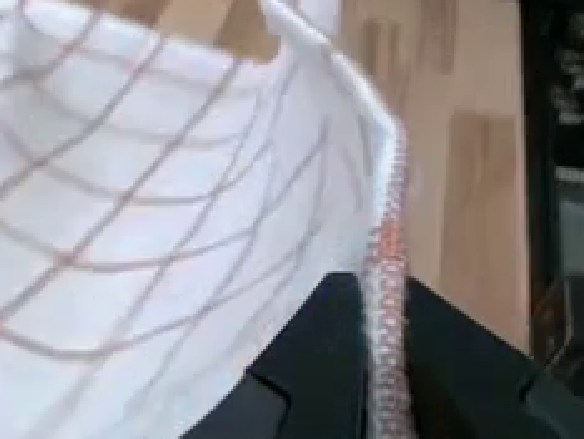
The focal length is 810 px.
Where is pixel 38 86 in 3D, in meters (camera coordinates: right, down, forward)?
(-0.162, -0.085, 0.516)

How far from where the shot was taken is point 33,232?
0.438 meters

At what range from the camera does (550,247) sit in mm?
490

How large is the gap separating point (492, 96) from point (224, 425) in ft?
1.813

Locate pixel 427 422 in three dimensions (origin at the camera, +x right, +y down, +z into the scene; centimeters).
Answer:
(1.3, 1.9, 7.9)

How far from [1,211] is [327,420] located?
1.343 feet

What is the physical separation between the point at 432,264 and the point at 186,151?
161 millimetres

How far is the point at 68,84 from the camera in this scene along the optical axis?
521 millimetres

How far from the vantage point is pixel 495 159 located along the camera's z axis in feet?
1.767

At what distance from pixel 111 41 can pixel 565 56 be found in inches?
16.71

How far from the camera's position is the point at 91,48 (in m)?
0.544

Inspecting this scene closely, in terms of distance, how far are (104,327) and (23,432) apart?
0.063m

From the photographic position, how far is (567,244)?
49.8cm

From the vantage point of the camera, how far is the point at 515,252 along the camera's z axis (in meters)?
0.483

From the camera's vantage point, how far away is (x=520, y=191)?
1.708 feet

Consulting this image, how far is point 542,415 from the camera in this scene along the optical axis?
0.067 m

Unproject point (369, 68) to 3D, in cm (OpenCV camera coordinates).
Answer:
(5.7, -11.0, 59.0)
